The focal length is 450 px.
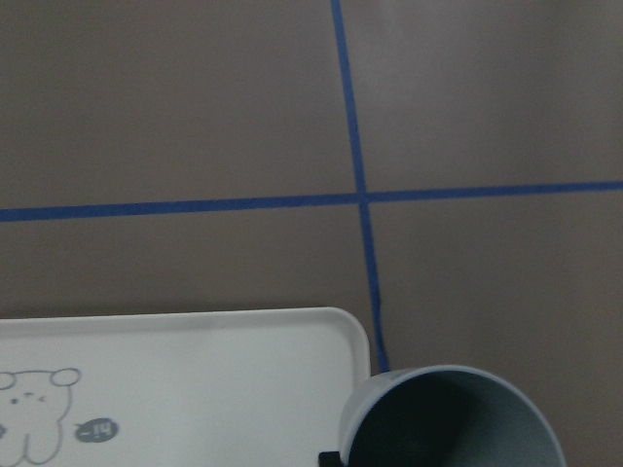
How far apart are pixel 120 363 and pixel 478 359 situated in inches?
11.94

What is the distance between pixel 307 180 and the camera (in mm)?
409

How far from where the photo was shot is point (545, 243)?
1.494 ft

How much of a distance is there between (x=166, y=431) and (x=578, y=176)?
1.543ft

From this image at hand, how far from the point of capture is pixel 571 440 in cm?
41.4

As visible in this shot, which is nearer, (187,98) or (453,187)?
(187,98)

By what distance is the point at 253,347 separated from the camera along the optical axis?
0.36 metres

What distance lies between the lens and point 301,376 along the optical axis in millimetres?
368

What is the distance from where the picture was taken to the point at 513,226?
1.479 feet

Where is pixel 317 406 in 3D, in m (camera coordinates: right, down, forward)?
(0.005, 0.137, 0.366)

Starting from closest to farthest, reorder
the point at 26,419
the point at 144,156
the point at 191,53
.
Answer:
1. the point at 26,419
2. the point at 144,156
3. the point at 191,53

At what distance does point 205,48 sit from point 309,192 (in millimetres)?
163

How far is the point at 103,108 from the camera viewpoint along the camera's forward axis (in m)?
0.38

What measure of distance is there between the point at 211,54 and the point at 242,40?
3.4 cm

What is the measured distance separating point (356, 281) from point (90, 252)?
0.22 metres

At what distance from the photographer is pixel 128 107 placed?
15.18 inches

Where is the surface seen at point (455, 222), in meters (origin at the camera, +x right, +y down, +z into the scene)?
(0.138, -0.013, 0.436)

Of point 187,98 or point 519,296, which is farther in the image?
point 519,296

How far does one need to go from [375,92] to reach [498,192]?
0.16 meters

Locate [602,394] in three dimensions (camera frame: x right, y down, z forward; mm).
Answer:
(278, 152, 432)

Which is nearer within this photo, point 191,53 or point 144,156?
point 144,156

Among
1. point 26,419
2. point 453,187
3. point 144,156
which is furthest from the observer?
point 453,187

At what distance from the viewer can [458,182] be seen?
0.45 m
